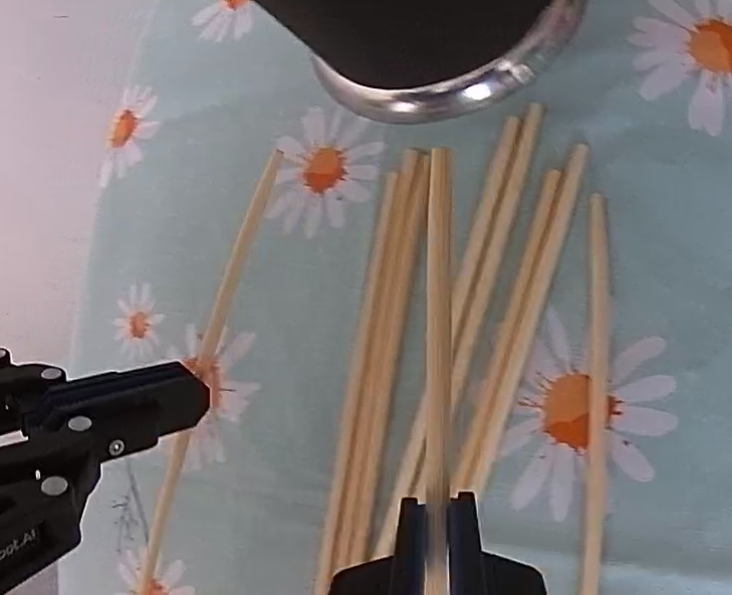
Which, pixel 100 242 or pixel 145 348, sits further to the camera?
pixel 100 242

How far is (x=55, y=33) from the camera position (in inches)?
51.61

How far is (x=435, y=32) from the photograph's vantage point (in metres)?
0.185

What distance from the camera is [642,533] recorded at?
16.1 cm

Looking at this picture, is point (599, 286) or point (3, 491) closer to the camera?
point (3, 491)

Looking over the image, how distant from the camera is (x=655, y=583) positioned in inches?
6.11

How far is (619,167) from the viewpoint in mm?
185

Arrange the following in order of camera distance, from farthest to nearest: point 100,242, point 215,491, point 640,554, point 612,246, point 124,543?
point 100,242 > point 124,543 > point 215,491 > point 612,246 > point 640,554

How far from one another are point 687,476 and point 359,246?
0.138 metres

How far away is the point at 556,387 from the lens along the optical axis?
0.182 m

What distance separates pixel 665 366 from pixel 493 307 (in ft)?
0.191

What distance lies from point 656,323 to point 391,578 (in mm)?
122

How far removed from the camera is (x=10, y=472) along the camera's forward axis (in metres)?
0.135

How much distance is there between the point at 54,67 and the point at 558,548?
5.180ft

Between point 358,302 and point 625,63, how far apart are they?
0.418ft

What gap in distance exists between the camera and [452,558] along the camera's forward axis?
0.095 m

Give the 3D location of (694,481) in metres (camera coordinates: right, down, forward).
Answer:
(0.095, 0.053, 0.156)

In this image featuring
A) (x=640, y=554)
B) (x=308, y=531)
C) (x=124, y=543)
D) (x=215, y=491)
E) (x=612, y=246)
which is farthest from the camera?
(x=124, y=543)

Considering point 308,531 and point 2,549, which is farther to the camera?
point 308,531

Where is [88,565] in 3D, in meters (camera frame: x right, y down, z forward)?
(-0.150, 0.135, 0.280)

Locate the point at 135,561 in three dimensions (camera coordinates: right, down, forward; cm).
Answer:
(-11.4, 12.2, 26.2)

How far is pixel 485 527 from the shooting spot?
0.607 ft
